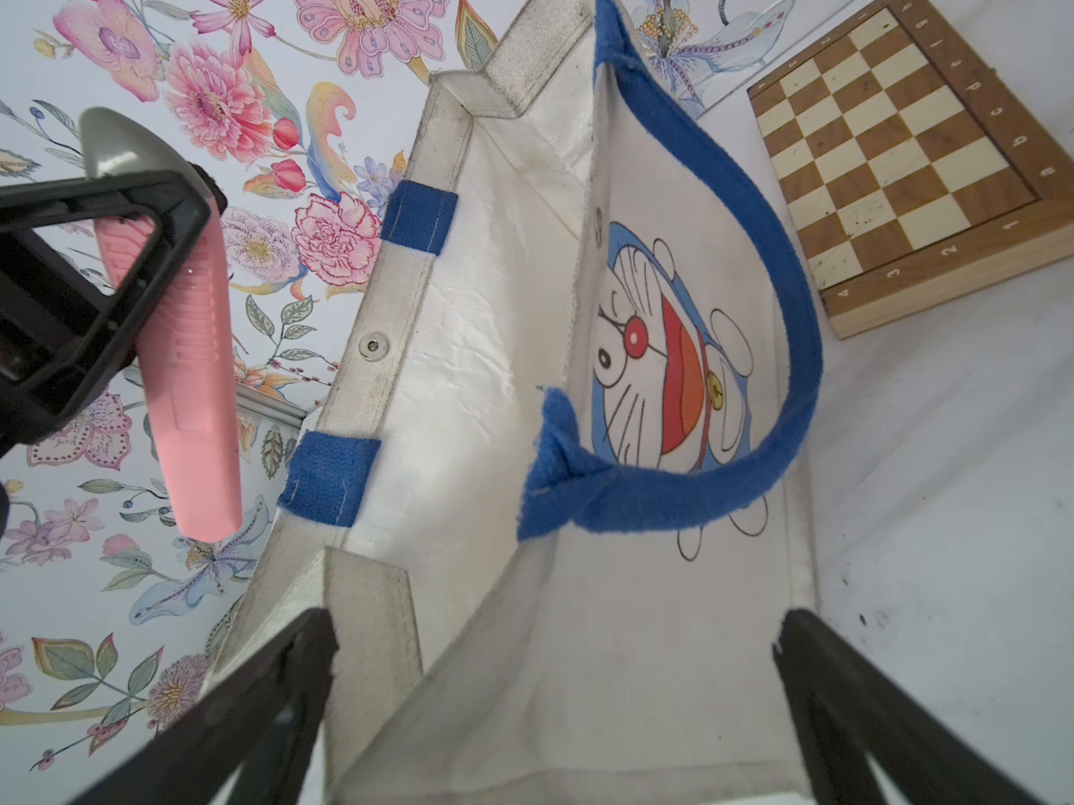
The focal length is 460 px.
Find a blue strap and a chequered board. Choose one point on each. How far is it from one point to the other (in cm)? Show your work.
Blue strap: pixel (420, 208), depth ≈ 27.3 cm
Chequered board: pixel (890, 167), depth ≈ 28.7 cm
Offset in the image plane ≈ 29.2 cm
Depth offset = 28.7 − 27.3 = 1.4 cm
Total distance = √(offset in the image plane² + depth offset²) = √(29.2² + 1.4²) = 29.2 cm
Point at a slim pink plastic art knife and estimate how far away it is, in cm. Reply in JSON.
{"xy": [182, 345], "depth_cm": 16.5}
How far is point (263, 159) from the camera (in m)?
0.560
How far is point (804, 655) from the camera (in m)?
0.087
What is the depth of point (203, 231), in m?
0.156
